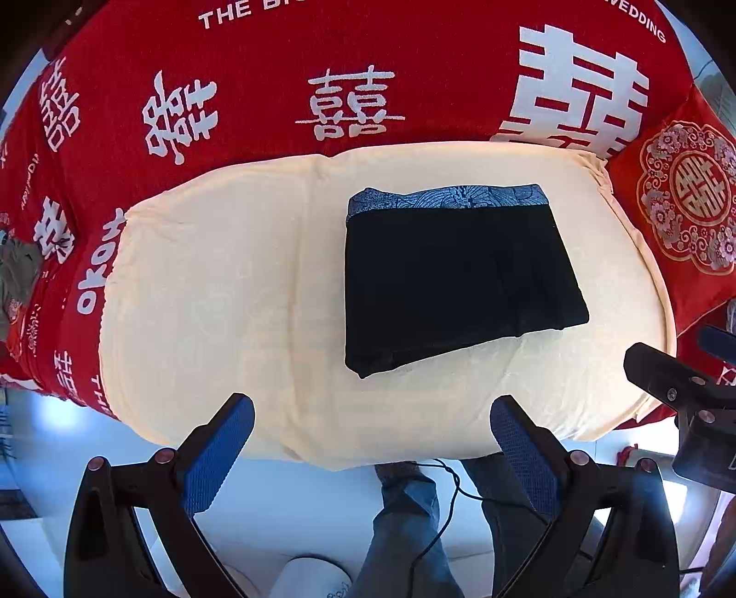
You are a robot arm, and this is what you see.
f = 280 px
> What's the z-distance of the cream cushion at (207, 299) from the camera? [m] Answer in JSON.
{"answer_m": 0.408}
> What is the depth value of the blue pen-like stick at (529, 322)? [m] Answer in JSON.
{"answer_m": null}
